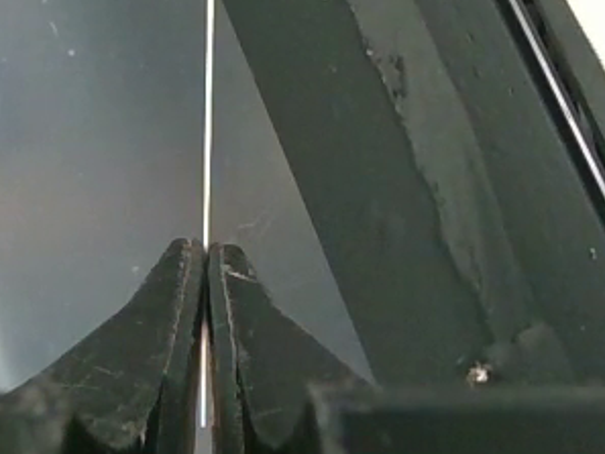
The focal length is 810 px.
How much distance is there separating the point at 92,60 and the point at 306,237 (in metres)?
0.20

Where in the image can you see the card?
(210, 80)

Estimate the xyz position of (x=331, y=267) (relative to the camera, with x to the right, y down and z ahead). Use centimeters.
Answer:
(1.3, 2.0, 41.4)

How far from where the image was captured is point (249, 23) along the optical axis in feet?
1.37

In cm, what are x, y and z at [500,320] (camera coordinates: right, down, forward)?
(8.4, 4.0, 36.1)

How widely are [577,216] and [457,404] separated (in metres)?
0.32

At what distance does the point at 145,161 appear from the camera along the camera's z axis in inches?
19.23

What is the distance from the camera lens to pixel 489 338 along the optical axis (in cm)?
36.5

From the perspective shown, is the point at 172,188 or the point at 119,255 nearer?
the point at 172,188

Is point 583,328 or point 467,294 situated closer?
point 583,328

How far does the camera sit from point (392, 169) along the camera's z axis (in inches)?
15.02

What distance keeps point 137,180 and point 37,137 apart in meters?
0.11

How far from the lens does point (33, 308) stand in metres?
0.59

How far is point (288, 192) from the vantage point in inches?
16.65

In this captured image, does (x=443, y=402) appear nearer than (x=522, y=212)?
Yes

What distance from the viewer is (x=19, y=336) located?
61.0 cm

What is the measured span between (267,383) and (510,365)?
0.973 feet

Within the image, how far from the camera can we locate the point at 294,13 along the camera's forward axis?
0.40m
